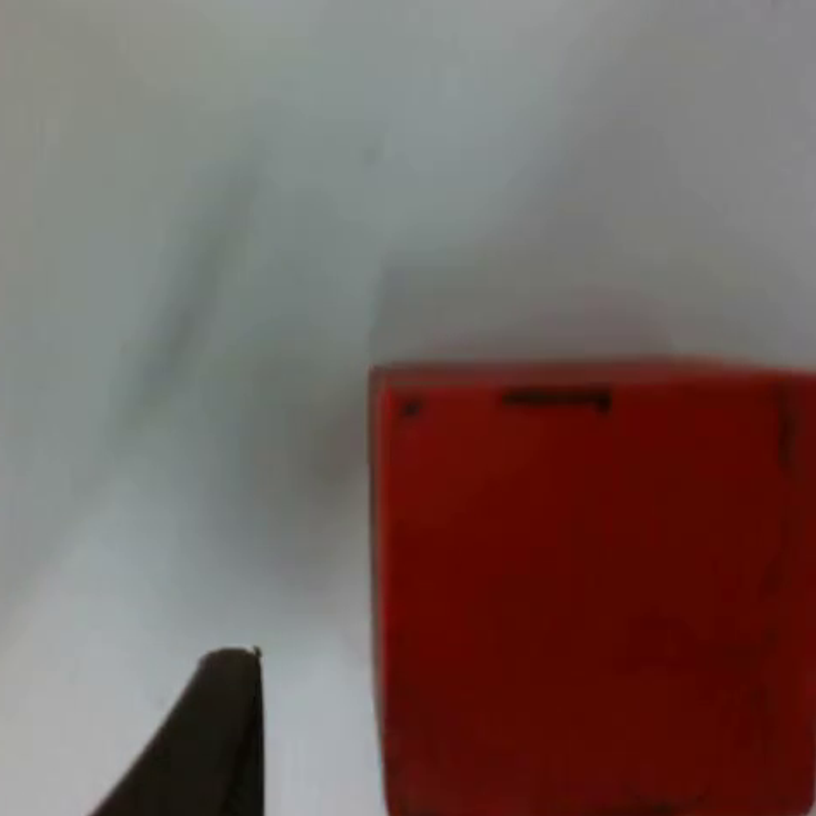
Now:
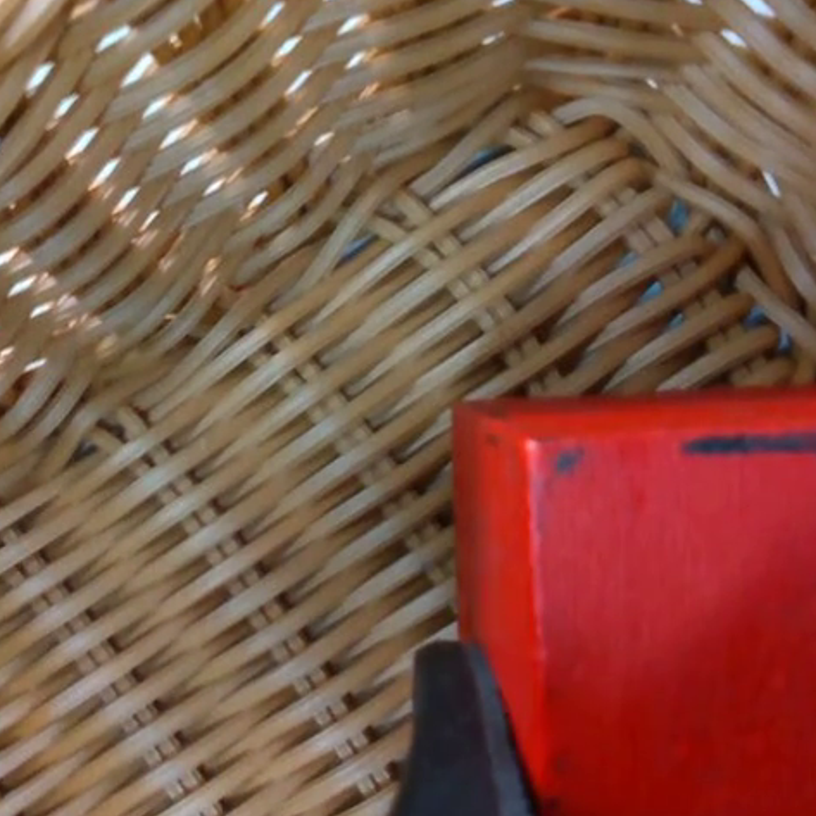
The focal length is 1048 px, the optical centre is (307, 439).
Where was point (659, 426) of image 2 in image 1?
moved
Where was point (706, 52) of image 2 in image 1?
out of view
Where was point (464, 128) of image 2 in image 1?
out of view
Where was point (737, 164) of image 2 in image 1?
out of view
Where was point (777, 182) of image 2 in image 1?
out of view
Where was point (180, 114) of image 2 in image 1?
out of view
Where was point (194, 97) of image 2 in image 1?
out of view
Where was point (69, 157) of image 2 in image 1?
out of view
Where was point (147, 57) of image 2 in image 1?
out of view
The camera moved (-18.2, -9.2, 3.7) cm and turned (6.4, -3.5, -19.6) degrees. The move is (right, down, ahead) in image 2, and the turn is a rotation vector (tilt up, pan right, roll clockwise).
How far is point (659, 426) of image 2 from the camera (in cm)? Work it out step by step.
Same point in image 1: it moved, so can't triangulate
Depth ~ 9.3 cm
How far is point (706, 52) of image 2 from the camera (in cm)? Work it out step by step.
Same point in image 1: out of view, so can't triangulate
Depth ~ 12.9 cm
